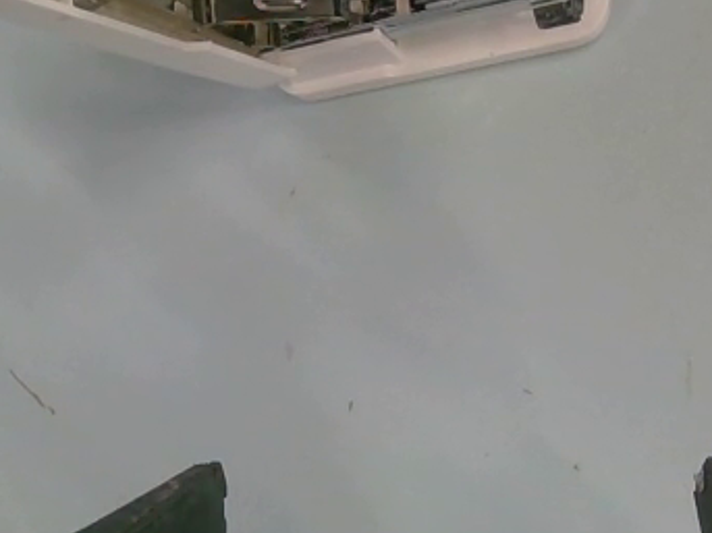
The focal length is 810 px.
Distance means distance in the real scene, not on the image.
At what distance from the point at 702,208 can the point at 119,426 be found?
7.95 inches

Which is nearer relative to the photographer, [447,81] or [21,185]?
[447,81]

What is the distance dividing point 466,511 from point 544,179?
100 mm

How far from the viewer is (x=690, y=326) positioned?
21.3cm

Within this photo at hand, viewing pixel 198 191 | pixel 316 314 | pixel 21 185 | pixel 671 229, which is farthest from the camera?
pixel 21 185

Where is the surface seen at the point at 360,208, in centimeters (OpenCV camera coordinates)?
(0.2, -1.8, 25.8)

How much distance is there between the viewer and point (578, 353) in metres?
0.225

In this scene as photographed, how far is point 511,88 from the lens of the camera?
9.51 inches

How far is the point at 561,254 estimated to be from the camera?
230 mm

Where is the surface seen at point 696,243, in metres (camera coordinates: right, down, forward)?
(0.094, -0.007, 0.215)

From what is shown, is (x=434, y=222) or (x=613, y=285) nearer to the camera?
(x=613, y=285)

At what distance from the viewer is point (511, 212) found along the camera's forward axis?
238 millimetres

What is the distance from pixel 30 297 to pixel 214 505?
0.188m

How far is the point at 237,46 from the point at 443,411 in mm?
119

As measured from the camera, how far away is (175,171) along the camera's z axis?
0.287m

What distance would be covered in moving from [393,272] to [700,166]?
9.5cm

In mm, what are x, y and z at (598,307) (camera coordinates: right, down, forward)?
(69, 12, 224)

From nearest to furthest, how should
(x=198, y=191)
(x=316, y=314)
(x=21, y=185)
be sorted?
(x=316, y=314) < (x=198, y=191) < (x=21, y=185)

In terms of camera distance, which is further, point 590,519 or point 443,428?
point 443,428

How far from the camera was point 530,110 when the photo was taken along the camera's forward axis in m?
0.239

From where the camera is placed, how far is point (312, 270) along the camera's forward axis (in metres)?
0.262

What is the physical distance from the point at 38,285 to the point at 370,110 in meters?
0.138

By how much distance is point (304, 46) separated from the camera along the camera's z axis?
0.237 m
